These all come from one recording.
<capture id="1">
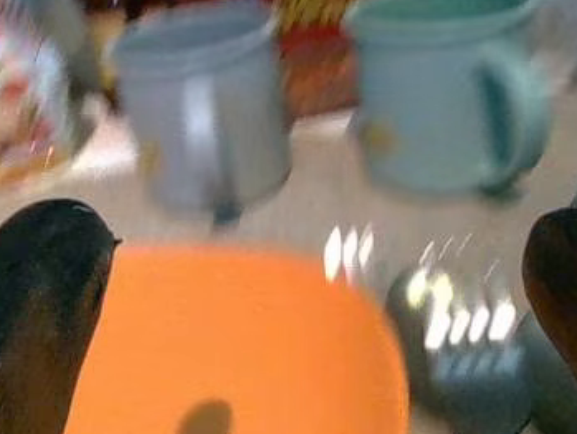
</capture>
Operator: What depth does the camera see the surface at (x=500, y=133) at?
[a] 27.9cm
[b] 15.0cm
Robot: [a] 27.9cm
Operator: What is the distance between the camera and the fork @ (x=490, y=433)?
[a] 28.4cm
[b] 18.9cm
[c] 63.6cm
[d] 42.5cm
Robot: [b] 18.9cm
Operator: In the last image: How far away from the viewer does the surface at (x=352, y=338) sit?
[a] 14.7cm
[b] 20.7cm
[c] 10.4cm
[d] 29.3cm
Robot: [b] 20.7cm
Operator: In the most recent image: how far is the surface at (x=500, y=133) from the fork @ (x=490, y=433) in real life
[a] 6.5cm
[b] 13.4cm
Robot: [b] 13.4cm
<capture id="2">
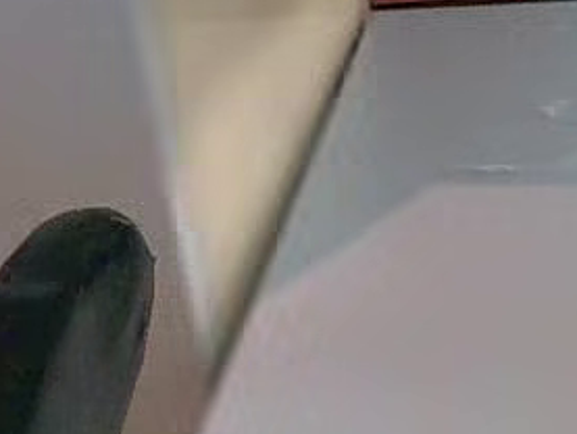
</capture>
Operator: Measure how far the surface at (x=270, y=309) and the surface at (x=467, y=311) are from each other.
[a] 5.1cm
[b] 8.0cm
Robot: [b] 8.0cm
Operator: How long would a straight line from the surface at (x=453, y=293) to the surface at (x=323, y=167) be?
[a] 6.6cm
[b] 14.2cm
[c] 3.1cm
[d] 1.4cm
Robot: [b] 14.2cm
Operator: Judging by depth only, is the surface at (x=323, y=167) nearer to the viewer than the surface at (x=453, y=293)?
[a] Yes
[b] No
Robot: [b] No
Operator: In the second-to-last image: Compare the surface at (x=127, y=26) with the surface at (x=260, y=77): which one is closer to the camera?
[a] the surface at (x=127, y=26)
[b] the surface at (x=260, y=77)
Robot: [b] the surface at (x=260, y=77)
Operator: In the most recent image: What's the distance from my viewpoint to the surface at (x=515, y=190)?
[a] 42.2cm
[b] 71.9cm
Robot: [a] 42.2cm
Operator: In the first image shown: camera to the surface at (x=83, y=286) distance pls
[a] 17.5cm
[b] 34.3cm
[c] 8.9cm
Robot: [c] 8.9cm
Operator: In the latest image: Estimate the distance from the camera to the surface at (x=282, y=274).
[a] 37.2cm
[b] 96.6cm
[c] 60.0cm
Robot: [a] 37.2cm
